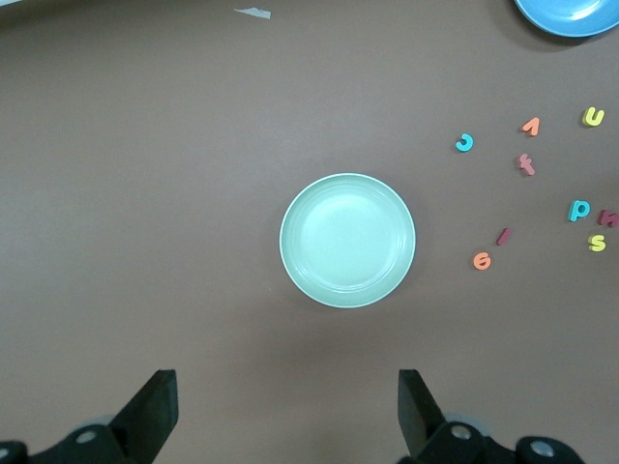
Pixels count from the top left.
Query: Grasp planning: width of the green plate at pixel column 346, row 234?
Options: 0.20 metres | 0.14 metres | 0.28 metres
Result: 0.20 metres
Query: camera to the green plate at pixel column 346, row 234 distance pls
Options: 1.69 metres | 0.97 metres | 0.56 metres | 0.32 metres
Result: 0.56 metres
